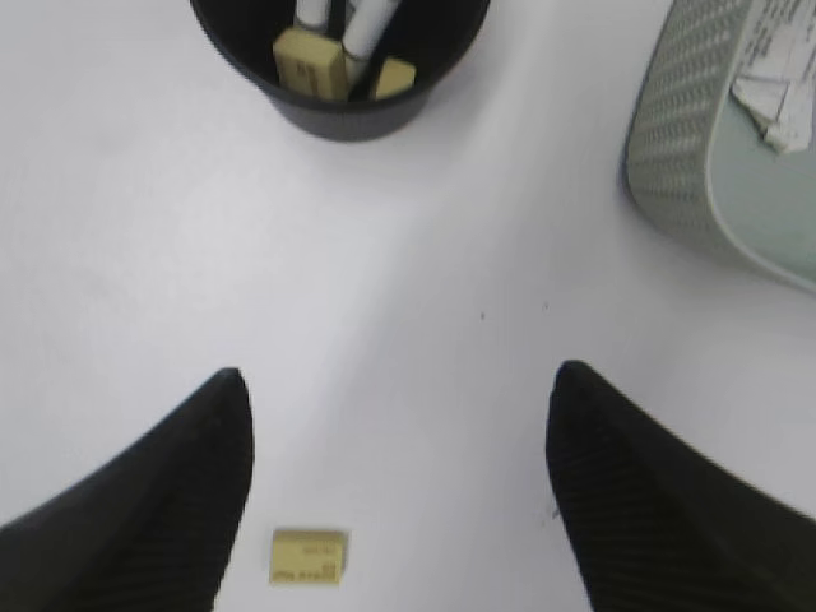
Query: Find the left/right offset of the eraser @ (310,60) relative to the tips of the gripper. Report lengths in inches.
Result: About 1.1 inches to the left, I think.
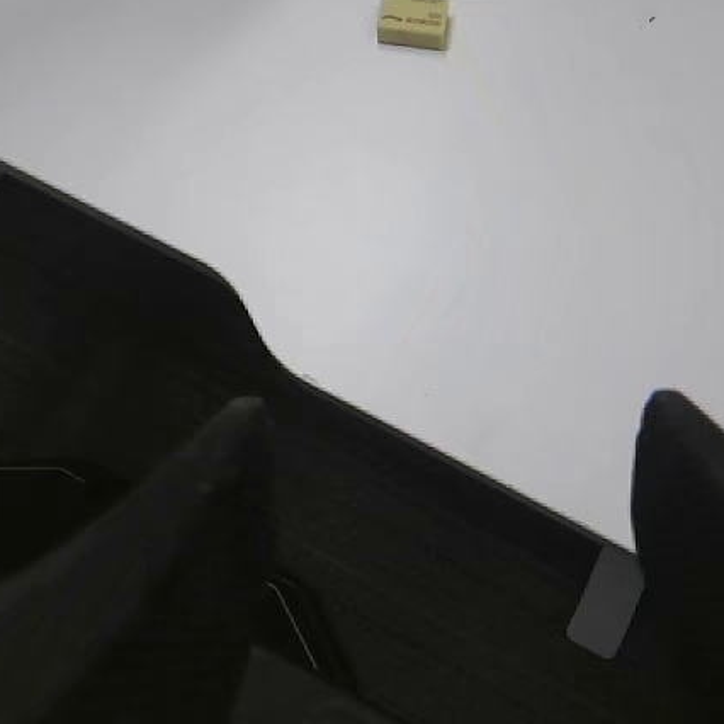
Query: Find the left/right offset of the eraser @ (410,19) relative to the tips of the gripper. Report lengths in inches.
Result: About 0.7 inches to the left, I think.
